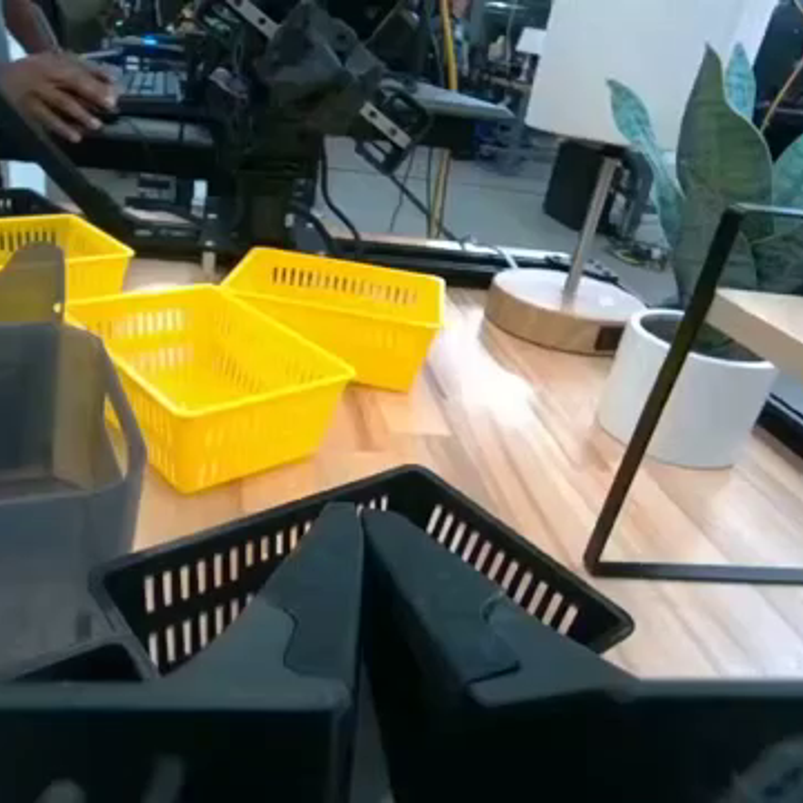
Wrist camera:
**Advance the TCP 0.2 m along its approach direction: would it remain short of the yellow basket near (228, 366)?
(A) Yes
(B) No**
A

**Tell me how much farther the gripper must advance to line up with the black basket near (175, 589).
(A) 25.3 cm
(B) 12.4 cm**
B

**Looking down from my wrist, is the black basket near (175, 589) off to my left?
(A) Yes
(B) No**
A

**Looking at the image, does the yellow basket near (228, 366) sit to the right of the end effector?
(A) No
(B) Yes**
A

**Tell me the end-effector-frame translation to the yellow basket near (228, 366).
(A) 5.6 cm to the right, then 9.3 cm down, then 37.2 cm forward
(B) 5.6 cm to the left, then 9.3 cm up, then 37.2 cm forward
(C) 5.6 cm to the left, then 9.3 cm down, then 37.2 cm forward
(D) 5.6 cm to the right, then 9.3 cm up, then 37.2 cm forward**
C

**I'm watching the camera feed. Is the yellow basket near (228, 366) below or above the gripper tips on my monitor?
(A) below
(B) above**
B

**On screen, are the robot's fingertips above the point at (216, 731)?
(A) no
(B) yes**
B

